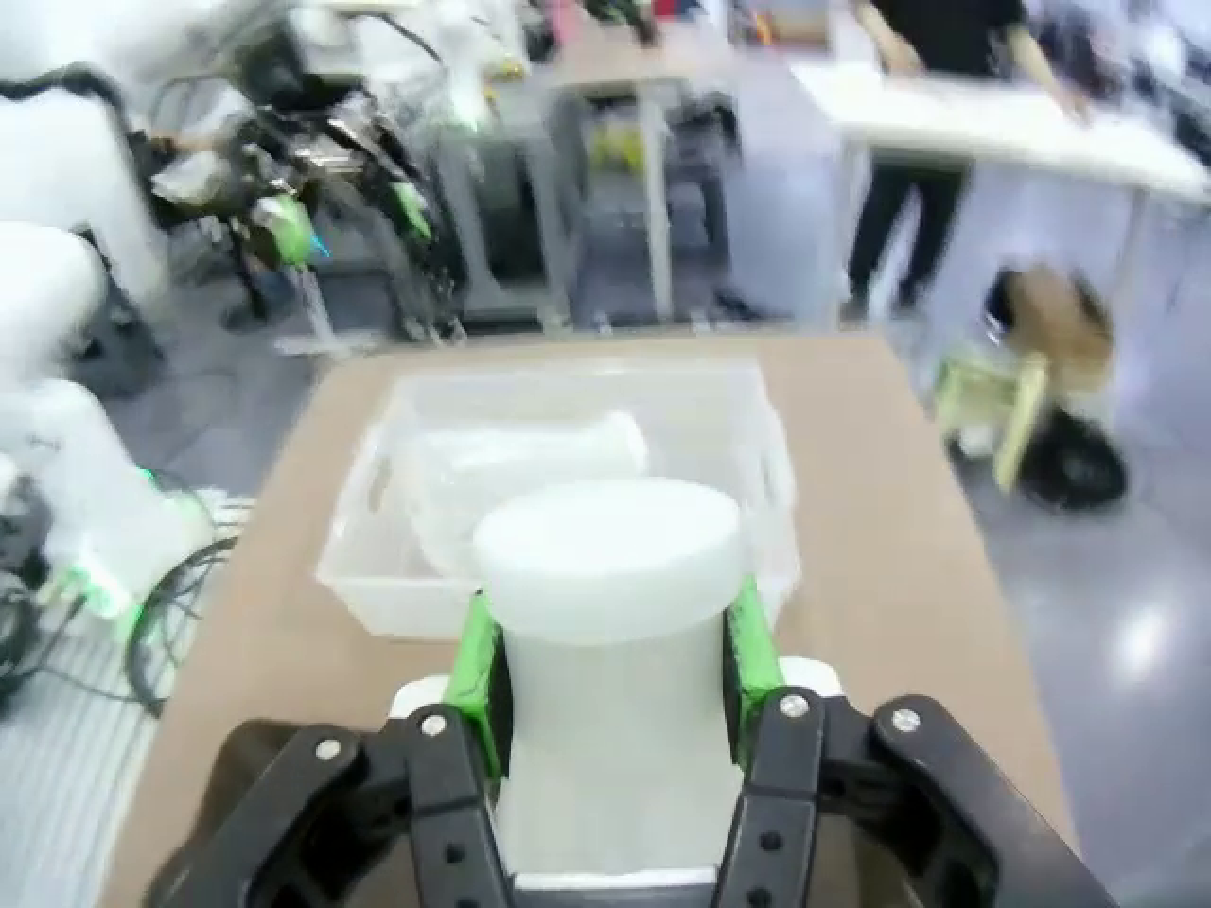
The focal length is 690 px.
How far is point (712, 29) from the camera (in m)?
2.43
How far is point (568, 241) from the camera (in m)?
2.40
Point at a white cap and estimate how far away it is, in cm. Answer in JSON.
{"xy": [606, 540], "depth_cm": 12.0}
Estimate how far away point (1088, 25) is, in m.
3.97
